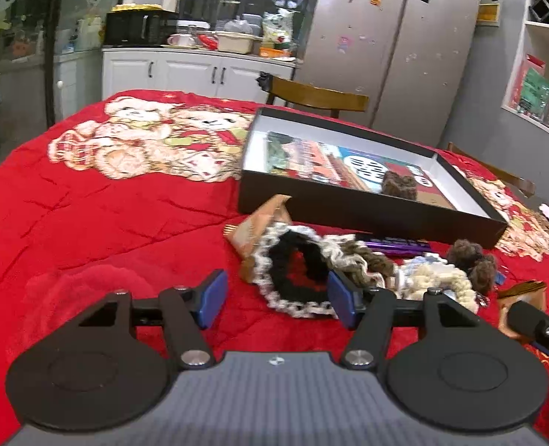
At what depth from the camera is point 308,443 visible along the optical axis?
0.036 m

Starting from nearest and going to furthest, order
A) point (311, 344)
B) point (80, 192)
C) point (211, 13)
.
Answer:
point (311, 344)
point (80, 192)
point (211, 13)

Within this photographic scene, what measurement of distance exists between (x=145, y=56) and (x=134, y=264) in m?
1.875

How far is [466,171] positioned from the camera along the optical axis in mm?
500

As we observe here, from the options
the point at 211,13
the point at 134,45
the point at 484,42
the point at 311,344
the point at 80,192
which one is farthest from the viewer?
the point at 211,13

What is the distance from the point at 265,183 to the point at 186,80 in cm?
171.7

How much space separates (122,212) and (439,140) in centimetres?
172.3

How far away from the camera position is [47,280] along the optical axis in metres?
0.134

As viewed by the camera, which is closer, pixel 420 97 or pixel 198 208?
pixel 198 208

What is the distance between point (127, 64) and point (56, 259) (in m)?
1.927

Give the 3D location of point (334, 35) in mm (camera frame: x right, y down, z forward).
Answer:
(294, -918, 1115)

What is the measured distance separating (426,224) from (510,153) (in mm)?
1229

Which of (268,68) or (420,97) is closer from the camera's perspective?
(420,97)

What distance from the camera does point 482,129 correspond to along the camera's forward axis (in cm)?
111.3

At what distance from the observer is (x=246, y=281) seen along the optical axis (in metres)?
0.175

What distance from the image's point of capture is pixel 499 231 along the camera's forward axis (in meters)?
0.254

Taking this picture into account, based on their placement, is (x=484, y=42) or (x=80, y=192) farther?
(x=484, y=42)

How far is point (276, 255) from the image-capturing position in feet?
0.520

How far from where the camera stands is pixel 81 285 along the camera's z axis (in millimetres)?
142

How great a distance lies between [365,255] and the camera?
204 mm

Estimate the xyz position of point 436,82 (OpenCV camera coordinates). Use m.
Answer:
(0.907, -0.774, 1.212)

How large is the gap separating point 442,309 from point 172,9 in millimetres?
2424

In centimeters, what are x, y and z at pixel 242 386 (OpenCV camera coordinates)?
(-0.7, 3.5, 5.2)
